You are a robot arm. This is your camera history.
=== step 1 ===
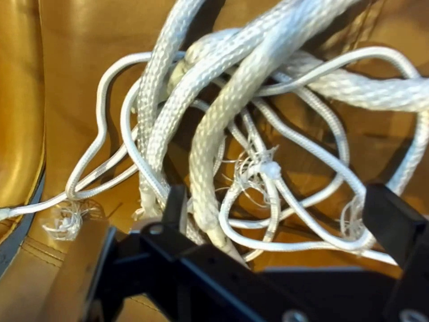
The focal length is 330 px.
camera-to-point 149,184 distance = 234 millimeters
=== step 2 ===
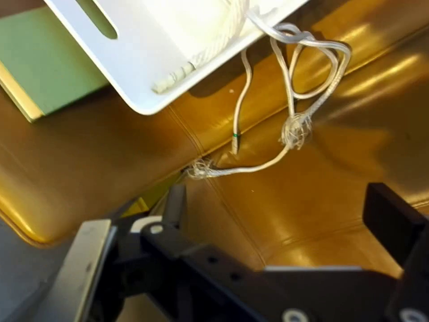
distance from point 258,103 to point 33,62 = 277 millimeters
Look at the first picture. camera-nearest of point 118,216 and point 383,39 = point 383,39
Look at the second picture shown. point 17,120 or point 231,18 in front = point 17,120
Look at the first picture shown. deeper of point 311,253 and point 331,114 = point 311,253
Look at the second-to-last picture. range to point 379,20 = 185 millimeters
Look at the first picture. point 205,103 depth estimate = 231 millimeters
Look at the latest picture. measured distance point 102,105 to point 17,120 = 103 millimeters
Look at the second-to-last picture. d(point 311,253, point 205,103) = 137 millimeters
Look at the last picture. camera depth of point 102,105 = 421 millimeters
